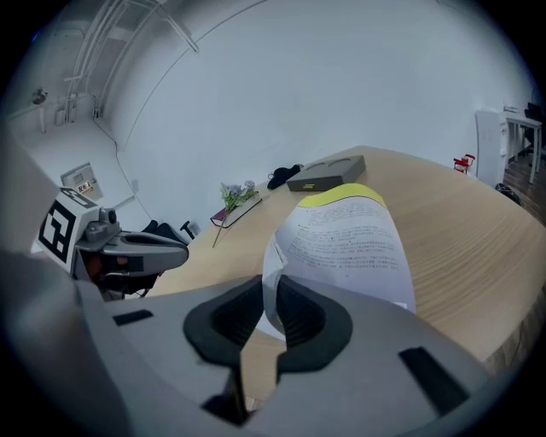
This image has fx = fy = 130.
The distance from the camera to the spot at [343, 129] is 2.3 feet.
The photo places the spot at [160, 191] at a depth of 4.2 feet.
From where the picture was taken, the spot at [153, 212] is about 4.9 feet away.
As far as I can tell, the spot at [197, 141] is 3.0 feet from the camera.
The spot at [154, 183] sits 4.0 feet from the camera.
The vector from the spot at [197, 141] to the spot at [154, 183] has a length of 3.0 feet.
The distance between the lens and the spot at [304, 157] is 2.8 feet.
